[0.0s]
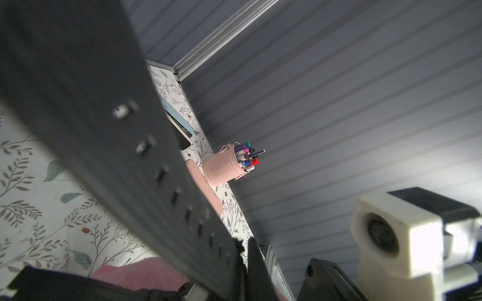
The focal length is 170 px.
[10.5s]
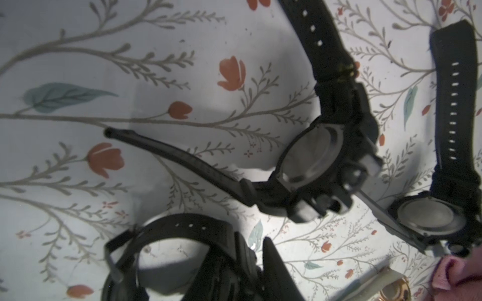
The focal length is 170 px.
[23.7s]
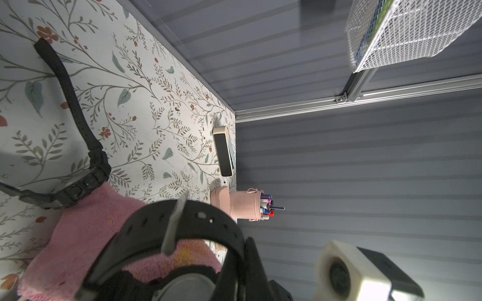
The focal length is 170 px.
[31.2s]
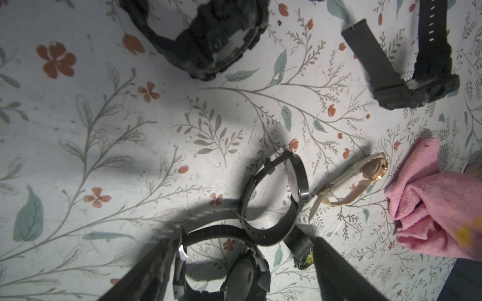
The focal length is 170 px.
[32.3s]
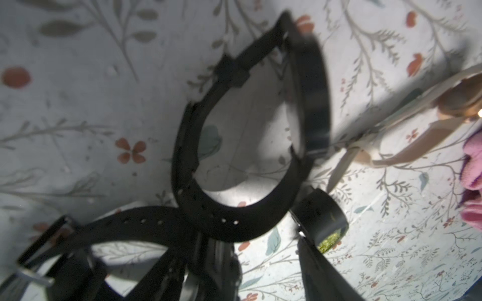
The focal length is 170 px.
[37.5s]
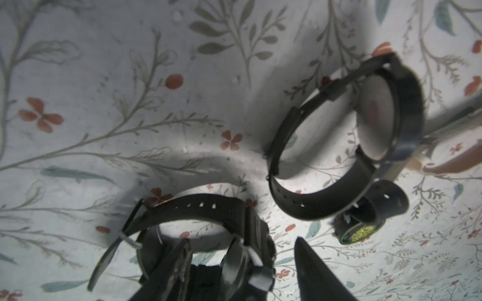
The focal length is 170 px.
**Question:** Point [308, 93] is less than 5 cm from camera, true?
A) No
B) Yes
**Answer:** A) No

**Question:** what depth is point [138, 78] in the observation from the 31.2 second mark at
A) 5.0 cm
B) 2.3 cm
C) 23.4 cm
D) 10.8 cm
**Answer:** D) 10.8 cm

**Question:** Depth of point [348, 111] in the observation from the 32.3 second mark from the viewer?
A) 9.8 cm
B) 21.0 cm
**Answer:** A) 9.8 cm

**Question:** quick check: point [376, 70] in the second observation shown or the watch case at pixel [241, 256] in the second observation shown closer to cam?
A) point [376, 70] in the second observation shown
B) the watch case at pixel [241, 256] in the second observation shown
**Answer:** B) the watch case at pixel [241, 256] in the second observation shown

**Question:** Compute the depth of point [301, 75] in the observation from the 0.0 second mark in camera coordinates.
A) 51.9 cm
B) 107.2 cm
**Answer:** A) 51.9 cm

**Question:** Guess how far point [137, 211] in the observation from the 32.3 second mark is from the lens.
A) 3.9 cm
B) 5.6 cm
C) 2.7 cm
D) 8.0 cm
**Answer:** D) 8.0 cm

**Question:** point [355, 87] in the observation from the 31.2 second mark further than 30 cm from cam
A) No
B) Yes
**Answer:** A) No

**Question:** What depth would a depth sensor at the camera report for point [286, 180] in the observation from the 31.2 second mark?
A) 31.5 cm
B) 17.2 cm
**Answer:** B) 17.2 cm

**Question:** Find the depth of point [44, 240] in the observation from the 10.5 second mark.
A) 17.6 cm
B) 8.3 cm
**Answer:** B) 8.3 cm

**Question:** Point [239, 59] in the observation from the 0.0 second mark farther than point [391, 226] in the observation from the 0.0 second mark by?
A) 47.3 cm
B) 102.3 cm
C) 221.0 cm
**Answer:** A) 47.3 cm

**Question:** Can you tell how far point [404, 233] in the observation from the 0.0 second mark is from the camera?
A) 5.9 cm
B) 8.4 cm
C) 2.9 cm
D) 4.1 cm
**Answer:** B) 8.4 cm

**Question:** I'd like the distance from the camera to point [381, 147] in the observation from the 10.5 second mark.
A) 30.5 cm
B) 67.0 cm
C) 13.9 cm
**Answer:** C) 13.9 cm

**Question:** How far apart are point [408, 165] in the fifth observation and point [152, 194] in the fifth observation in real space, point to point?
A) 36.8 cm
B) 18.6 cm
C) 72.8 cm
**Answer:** B) 18.6 cm

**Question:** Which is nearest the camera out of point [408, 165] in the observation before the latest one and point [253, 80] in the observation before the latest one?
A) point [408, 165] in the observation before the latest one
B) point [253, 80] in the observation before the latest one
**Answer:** B) point [253, 80] in the observation before the latest one

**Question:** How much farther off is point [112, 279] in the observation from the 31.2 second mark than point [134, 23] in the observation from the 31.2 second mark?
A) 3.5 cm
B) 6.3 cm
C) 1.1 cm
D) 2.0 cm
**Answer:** A) 3.5 cm

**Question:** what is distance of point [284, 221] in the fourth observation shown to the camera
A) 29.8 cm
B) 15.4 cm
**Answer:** B) 15.4 cm

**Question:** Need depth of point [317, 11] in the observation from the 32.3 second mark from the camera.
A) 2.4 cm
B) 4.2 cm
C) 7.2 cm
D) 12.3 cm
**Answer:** C) 7.2 cm

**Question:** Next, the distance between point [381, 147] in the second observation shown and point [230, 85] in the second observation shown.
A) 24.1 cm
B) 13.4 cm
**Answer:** B) 13.4 cm

